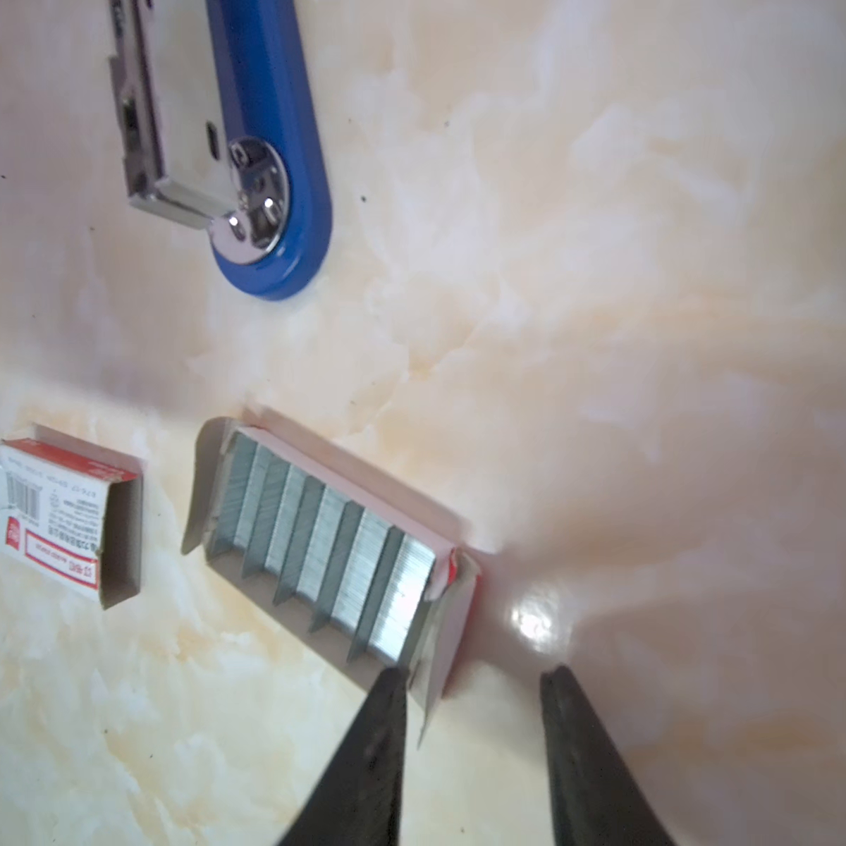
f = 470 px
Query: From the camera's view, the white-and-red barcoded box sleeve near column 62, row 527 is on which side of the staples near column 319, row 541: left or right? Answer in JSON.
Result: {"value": "left"}
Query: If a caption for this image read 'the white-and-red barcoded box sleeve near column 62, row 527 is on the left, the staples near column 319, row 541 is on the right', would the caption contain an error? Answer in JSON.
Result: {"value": "no"}
